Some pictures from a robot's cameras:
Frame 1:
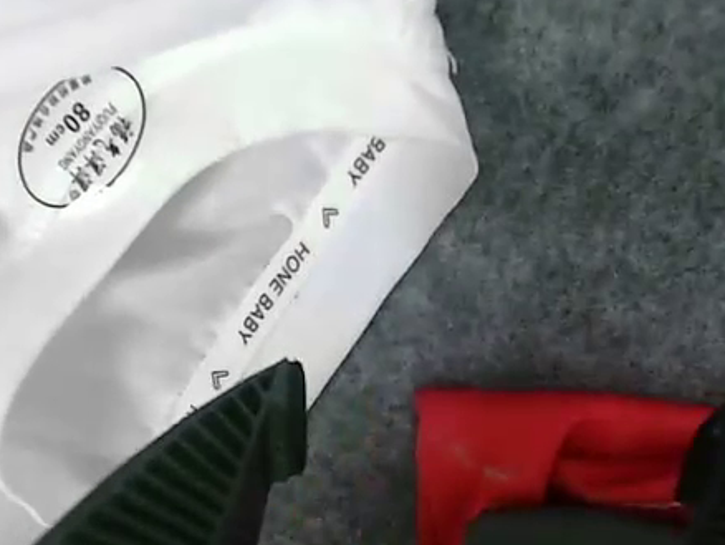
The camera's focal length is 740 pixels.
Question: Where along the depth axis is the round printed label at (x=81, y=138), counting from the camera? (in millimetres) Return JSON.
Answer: {"answer_mm": 164}

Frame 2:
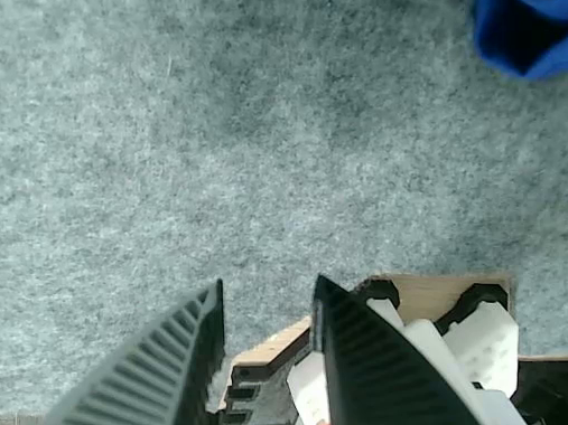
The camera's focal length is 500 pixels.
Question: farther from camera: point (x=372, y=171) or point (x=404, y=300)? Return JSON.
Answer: {"answer": "point (x=404, y=300)"}

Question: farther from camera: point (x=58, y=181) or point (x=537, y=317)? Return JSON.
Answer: {"answer": "point (x=537, y=317)"}

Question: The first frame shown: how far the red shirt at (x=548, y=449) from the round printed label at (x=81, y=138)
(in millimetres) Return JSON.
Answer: {"answer_mm": 127}

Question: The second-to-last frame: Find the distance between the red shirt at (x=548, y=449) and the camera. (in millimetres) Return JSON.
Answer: {"answer_mm": 175}

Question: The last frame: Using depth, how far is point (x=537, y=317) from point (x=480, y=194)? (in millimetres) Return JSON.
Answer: {"answer_mm": 91}

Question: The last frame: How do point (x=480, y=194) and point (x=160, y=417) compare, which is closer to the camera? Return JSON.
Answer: {"answer": "point (x=160, y=417)"}

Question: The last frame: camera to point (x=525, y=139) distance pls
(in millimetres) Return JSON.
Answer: {"answer_mm": 182}

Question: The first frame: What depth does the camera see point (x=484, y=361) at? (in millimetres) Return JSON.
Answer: {"answer_mm": 190}

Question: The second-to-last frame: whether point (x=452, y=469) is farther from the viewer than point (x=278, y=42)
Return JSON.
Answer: {"answer": true}

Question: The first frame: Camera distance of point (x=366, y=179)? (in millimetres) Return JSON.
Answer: {"answer_mm": 170}

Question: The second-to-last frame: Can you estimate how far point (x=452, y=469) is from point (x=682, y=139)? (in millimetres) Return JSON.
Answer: {"answer_mm": 94}

